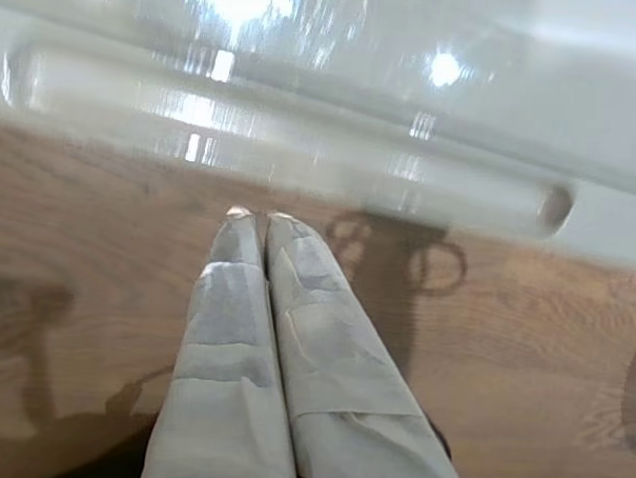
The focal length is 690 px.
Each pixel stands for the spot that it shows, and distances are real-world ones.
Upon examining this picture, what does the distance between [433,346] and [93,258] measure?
50.5cm

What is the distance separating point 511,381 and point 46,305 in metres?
0.709

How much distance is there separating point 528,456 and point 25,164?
920 mm

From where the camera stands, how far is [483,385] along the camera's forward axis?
42.22 inches

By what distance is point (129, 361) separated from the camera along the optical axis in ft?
2.638

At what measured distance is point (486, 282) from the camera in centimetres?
100.6

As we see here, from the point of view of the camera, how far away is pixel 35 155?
0.681m

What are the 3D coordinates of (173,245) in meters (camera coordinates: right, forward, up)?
(-0.169, 0.783, -0.008)

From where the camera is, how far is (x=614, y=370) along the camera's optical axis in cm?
118.8

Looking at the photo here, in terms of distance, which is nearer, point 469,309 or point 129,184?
point 129,184

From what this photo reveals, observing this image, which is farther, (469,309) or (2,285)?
(469,309)

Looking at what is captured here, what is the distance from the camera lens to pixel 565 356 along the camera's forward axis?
1127mm

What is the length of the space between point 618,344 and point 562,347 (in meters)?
0.113

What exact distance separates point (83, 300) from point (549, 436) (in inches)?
31.77

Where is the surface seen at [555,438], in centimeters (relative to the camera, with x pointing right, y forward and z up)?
(38.1, 118.8, -32.8)

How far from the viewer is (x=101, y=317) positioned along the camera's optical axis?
0.769 meters

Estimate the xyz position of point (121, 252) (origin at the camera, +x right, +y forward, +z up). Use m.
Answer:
(-0.224, 0.755, -0.014)

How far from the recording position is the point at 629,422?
4.121ft

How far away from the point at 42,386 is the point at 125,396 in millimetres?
103

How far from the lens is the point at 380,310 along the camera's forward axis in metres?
0.942
